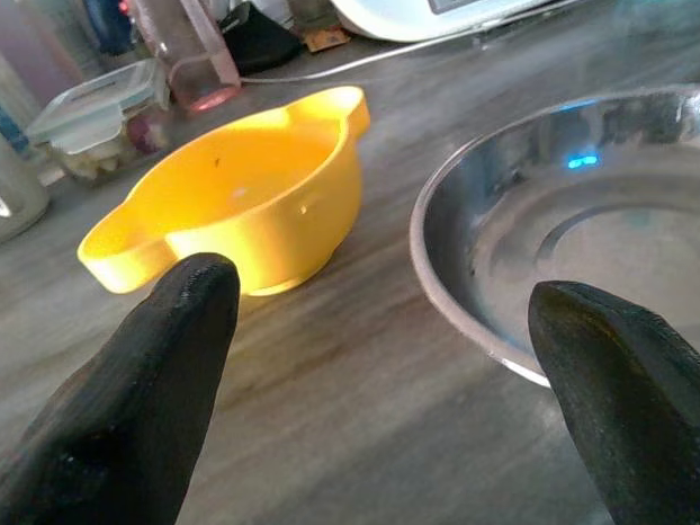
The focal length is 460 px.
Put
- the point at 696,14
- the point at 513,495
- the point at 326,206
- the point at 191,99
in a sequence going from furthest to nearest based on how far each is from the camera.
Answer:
the point at 191,99
the point at 696,14
the point at 326,206
the point at 513,495

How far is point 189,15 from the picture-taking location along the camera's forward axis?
448mm

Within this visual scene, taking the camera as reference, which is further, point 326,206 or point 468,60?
point 468,60

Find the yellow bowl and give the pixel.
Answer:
[234,208]

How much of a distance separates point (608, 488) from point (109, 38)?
63.9 centimetres

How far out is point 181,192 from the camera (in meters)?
0.23

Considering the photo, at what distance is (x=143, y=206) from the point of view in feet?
0.69

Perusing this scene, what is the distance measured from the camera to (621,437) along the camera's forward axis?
7.0cm

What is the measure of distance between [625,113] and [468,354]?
12.9 cm

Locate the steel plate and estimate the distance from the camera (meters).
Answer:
[577,248], 0.171 meters

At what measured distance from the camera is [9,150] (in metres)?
0.35

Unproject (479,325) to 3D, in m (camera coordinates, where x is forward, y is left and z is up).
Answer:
(0.122, -0.035, -0.017)

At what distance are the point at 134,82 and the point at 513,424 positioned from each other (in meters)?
0.39

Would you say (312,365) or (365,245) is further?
(365,245)

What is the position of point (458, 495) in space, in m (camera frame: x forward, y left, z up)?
(0.120, -0.029, -0.062)

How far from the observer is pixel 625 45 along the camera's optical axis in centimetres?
30.2

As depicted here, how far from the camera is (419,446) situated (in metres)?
0.13

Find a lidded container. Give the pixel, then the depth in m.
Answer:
[93,112], 0.359 m

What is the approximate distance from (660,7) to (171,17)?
16.64 inches

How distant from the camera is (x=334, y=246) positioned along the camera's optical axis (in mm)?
195

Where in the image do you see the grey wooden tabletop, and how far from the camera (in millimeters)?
(364,438), 141 millimeters
